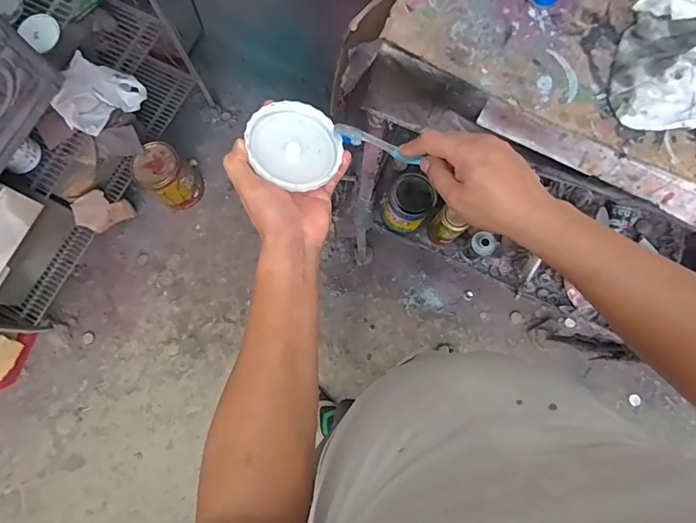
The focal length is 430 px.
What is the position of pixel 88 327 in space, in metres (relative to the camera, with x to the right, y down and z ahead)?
(-0.884, 0.225, 1.474)

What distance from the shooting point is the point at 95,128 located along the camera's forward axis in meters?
1.133

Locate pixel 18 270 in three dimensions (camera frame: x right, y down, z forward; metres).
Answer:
(-0.951, 0.026, 1.245)

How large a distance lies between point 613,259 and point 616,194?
0.197 meters

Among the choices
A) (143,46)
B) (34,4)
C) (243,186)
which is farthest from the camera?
(143,46)

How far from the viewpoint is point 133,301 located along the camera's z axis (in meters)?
1.478

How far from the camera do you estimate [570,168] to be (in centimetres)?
52.1

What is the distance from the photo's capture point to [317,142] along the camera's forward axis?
46.8 centimetres

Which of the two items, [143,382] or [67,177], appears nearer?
[67,177]

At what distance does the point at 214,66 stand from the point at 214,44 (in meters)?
0.085

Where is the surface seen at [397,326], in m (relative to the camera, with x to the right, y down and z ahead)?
(0.164, 0.216, 1.456)

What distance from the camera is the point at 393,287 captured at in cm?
147.1

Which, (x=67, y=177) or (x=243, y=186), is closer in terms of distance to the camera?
(x=243, y=186)

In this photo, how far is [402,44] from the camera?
0.491 metres

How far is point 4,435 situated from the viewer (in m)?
1.393

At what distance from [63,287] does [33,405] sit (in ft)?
1.296

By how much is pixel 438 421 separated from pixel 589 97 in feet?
1.325

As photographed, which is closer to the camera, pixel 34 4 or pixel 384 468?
pixel 384 468

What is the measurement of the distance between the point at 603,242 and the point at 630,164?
17.0 centimetres

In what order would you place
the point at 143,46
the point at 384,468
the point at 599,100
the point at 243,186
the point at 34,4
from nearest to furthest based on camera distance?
the point at 384,468, the point at 243,186, the point at 599,100, the point at 34,4, the point at 143,46

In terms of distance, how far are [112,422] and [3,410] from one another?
1.180ft

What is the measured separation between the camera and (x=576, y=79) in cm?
49.9

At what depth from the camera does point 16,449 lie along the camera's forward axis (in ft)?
4.522
